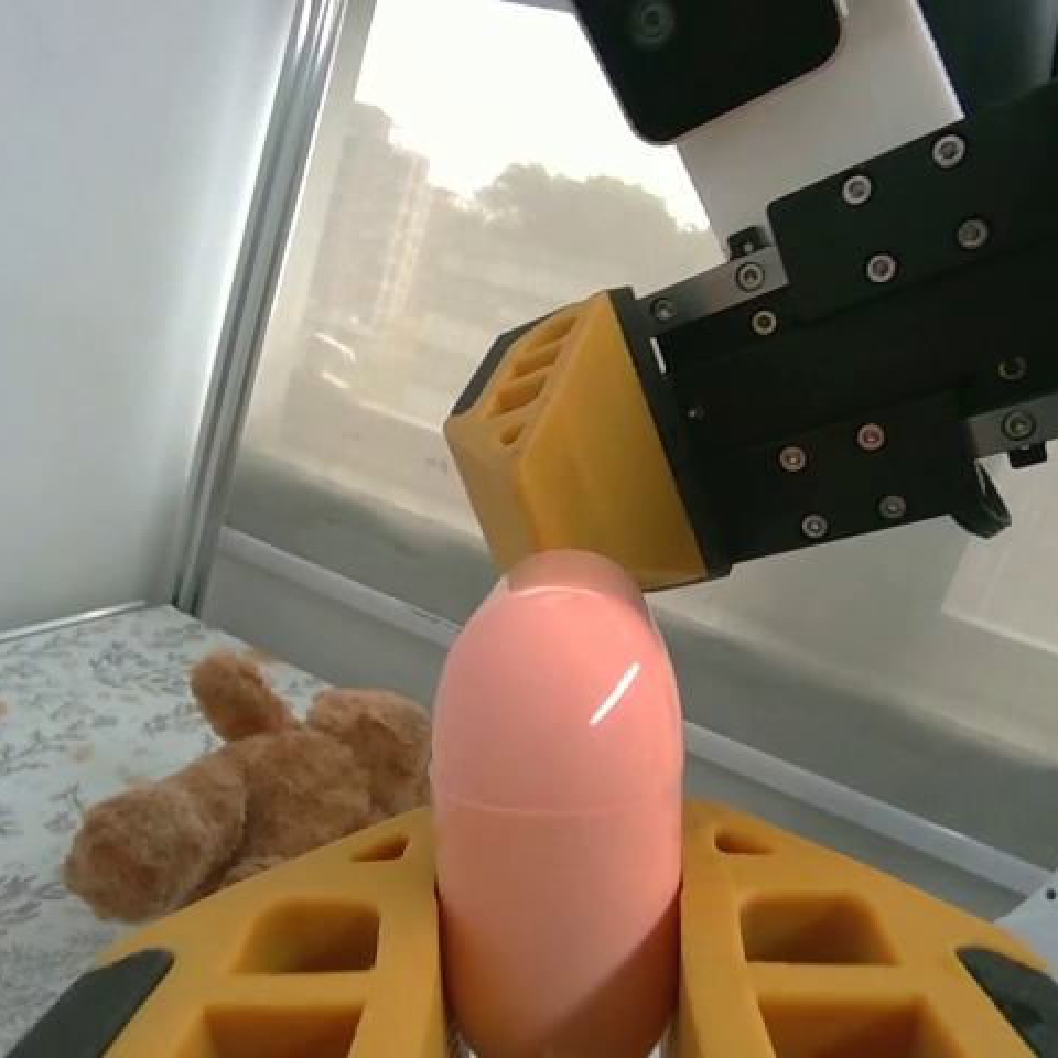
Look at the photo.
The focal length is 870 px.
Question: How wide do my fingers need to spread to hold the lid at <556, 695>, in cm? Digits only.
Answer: 1.8

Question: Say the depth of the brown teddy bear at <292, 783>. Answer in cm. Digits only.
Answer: 51.3

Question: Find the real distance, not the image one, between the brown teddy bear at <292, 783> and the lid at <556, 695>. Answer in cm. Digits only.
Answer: 49.4

